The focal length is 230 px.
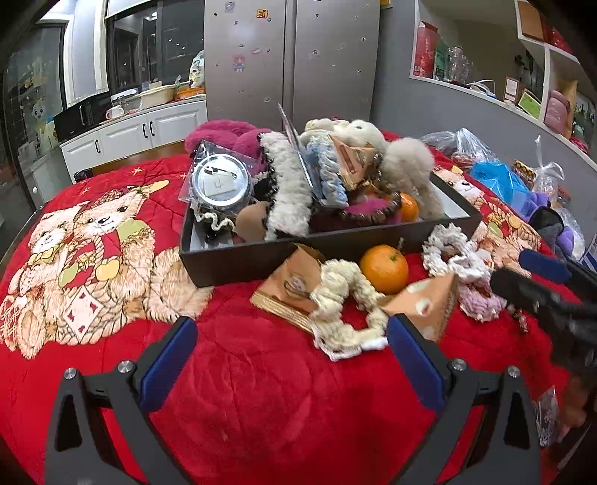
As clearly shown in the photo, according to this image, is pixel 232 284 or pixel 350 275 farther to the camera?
pixel 232 284

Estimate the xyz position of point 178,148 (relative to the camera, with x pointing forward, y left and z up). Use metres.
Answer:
(0.462, 0.273, 0.242)

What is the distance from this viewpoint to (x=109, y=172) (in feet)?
1.139

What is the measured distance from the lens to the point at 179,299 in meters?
0.159

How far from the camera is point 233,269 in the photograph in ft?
0.530

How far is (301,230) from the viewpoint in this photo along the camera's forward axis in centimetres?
15.3

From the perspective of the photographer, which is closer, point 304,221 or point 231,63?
point 304,221

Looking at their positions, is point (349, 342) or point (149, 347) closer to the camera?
point (149, 347)

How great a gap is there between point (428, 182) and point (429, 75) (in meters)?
0.953

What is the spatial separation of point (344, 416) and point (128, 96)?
2.151 metres

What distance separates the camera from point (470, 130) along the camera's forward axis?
1.881 ft

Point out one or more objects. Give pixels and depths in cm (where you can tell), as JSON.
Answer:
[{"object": "tangerine", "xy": [384, 269], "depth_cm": 15.8}, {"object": "tan snack packet", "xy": [291, 287], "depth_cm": 14.4}, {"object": "fridge", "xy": [291, 60], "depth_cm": 83.6}, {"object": "dark tray", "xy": [239, 261], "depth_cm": 15.7}, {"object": "cream scrunchie", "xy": [343, 302]}, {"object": "triangular carton", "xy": [429, 302], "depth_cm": 12.7}]

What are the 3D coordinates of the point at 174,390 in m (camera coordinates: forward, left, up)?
(0.109, 0.073, -0.087)

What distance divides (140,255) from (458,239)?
31.0 cm

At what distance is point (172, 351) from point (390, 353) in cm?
13.0

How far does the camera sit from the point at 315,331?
0.438 ft

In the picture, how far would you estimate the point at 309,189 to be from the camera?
0.169 m

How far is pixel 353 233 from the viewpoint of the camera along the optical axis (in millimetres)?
163
